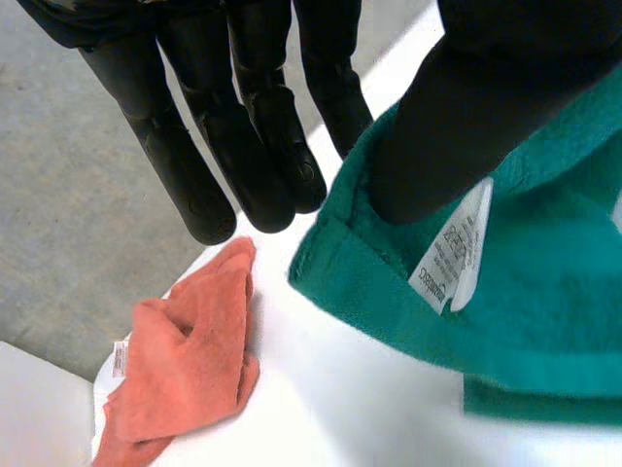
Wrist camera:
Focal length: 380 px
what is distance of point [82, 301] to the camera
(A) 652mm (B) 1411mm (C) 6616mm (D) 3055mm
A
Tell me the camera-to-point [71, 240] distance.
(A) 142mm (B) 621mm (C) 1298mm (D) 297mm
B
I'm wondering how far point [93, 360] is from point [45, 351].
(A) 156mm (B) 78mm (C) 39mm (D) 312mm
B
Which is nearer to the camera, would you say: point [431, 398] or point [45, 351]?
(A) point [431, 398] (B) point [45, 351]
A
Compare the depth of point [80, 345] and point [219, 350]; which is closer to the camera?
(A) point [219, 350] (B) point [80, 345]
A
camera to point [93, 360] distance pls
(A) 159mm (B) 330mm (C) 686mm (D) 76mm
C
